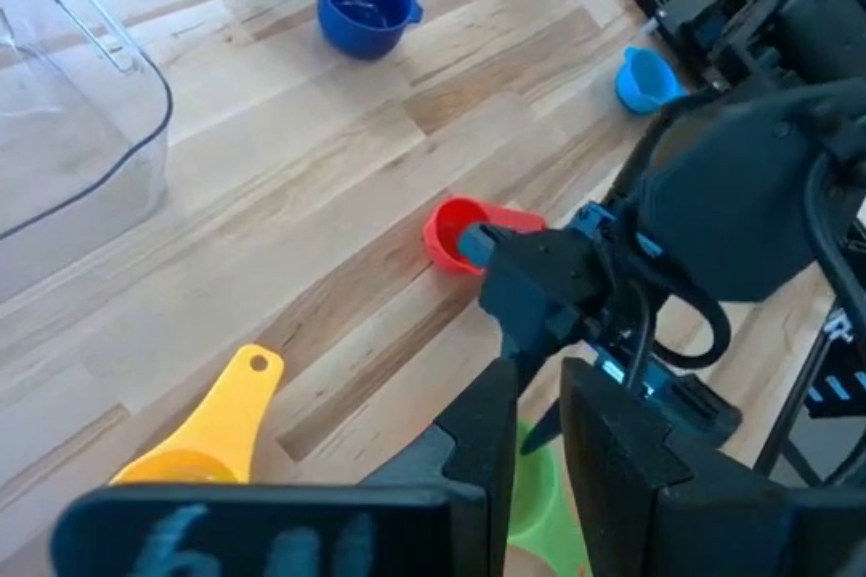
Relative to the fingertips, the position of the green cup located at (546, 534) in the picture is lower.
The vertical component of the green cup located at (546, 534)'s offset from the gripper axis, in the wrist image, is 22 centimetres down.
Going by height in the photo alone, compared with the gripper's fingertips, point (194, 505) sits lower.
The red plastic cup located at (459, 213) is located 33 centimetres from the end effector's fingertips.
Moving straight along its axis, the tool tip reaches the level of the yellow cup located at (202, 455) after 14 centimetres.
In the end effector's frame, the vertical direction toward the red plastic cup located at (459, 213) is down.
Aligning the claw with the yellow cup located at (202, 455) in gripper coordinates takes 17 centimetres to the left and 13 centimetres down.
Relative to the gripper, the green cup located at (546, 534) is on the right.
